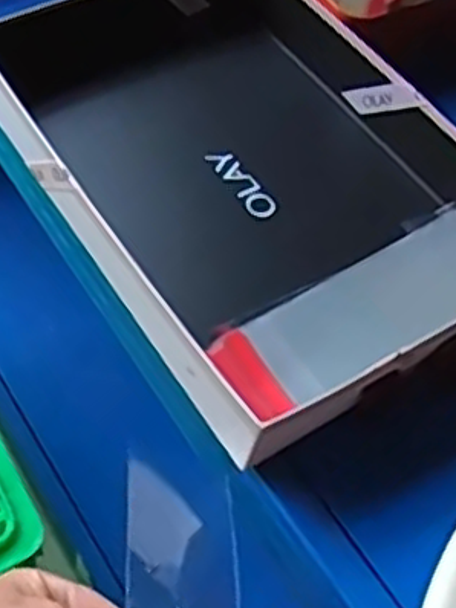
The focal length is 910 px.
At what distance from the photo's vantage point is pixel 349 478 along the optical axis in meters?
0.527

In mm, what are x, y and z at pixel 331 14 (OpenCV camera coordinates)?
(69, -196, 609)

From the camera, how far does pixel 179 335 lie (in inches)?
18.22

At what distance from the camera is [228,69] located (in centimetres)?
62.4

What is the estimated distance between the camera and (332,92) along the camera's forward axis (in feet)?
2.036

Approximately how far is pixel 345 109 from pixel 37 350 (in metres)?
0.639

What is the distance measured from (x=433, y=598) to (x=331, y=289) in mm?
168

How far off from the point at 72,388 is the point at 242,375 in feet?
2.036

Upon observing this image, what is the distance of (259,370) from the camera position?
483mm

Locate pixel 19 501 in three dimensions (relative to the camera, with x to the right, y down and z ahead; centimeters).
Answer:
(-15.7, 14.8, 68.2)

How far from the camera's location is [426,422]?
0.525 metres

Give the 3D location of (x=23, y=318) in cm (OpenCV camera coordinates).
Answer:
(-26.6, 1.9, 116.8)

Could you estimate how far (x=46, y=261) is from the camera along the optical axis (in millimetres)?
1127

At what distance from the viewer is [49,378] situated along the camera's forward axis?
109.8 cm

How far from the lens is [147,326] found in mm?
468
